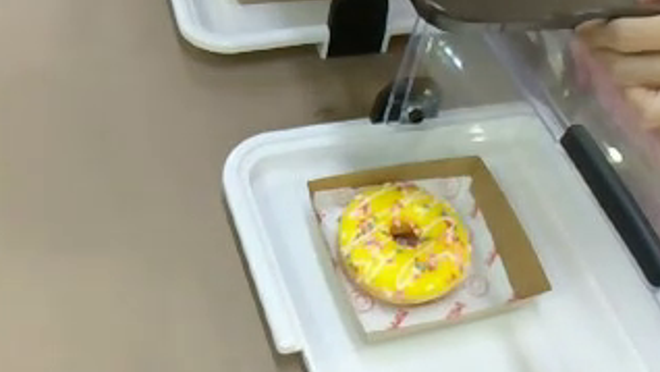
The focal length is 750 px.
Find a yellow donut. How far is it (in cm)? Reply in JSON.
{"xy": [405, 246], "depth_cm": 51.1}
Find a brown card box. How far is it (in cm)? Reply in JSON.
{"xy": [521, 260], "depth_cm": 53.1}
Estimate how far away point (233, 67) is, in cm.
63.7
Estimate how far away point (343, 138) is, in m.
0.573
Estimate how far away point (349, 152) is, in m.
0.572
